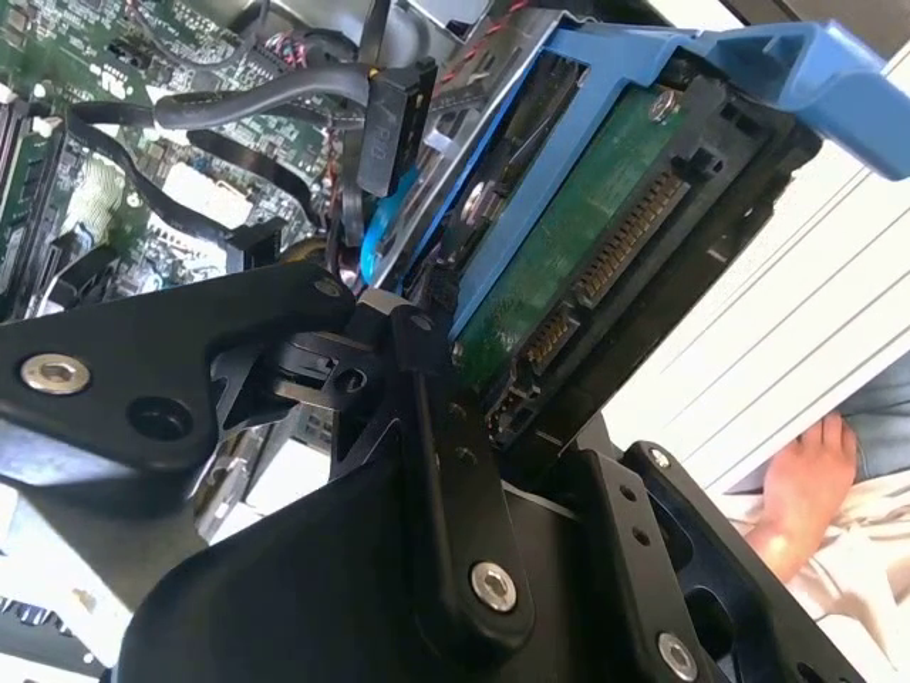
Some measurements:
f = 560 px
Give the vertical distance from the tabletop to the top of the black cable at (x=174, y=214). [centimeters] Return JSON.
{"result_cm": 19.3}

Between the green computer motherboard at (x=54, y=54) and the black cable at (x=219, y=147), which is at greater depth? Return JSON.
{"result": "green computer motherboard"}

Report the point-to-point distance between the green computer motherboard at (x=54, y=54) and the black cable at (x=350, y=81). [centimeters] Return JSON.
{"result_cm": 25.7}

